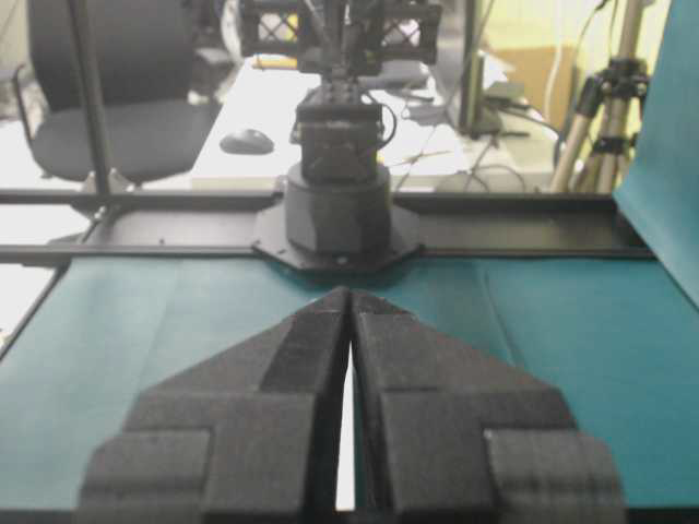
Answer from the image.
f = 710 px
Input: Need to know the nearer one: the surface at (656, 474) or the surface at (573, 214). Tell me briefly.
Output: It looks like the surface at (656, 474) is nearer.
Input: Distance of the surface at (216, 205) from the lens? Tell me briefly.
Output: About 89 cm.
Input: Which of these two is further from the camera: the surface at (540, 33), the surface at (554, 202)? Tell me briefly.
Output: the surface at (540, 33)
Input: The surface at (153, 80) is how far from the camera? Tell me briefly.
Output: Close to 197 cm.
